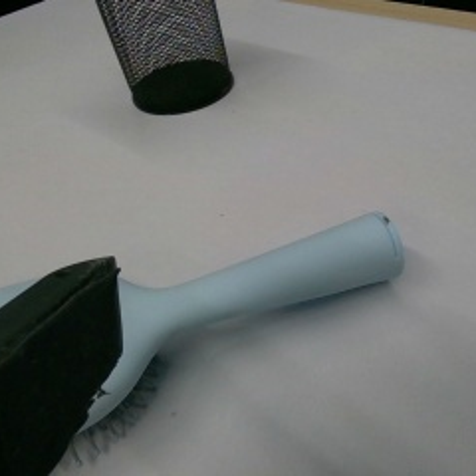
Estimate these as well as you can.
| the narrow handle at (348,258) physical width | 2.3 cm |
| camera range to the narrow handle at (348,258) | 17.7 cm |
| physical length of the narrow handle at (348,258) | 9.9 cm |
